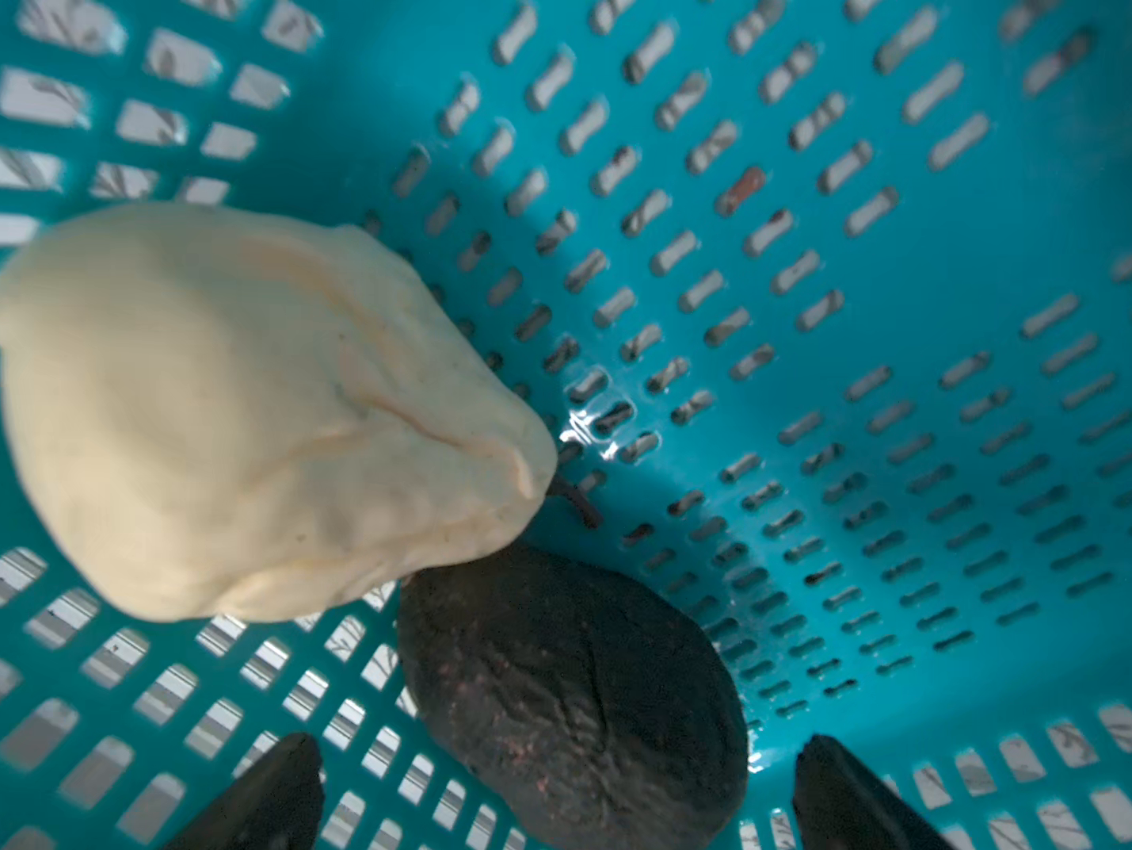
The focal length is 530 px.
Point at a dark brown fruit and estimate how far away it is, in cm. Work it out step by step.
Position in the image: (569, 682)
Endpoints: (487, 783), (665, 603)
Size in pixels = √((665 − 487)² + (783 − 603)²) = 253 px
Actual size ≈ 5.3 cm
Distance = focal length × actual size ÷ size in pixels = 530 × 5.3 ÷ 253 = 11.1 cm
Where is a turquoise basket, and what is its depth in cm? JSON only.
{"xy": [886, 272], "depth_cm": 9.9}
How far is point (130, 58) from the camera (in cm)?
7.2
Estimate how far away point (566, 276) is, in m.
0.108
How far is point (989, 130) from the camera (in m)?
0.087
